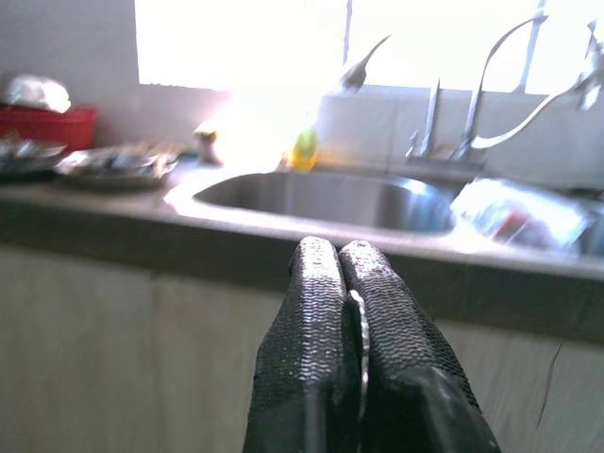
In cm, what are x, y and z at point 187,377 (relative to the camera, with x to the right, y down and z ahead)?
(-17.6, 23.9, 58.9)

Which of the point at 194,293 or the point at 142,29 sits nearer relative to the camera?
the point at 194,293

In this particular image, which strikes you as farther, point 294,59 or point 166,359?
point 294,59

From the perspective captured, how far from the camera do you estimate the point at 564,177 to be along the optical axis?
893 mm

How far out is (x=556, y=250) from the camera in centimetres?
55.5

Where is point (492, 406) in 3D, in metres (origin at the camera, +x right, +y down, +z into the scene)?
(0.242, 0.234, 0.483)

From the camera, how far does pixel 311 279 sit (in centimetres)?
7.5

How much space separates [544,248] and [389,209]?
0.386m

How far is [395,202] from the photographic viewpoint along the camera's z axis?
891 mm

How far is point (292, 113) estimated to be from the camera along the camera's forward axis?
0.992 metres

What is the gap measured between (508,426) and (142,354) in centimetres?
52.6

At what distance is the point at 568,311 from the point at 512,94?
27.31 inches

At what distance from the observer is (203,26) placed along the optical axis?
1.019 metres

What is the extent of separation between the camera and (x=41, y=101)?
89.6cm

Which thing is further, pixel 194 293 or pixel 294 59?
pixel 294 59

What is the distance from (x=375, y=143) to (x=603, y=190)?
0.515 m

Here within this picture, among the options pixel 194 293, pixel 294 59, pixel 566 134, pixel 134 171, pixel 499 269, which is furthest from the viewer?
pixel 294 59

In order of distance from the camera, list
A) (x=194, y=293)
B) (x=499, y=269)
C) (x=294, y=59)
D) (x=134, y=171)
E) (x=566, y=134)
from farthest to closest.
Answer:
(x=294, y=59)
(x=566, y=134)
(x=134, y=171)
(x=194, y=293)
(x=499, y=269)

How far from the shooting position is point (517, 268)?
1.366ft

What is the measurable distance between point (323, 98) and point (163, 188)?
49.6 centimetres

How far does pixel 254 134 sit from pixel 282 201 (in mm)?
211

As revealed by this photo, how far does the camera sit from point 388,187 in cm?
90.3

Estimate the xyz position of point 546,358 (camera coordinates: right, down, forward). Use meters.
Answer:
(0.287, 0.160, 0.447)
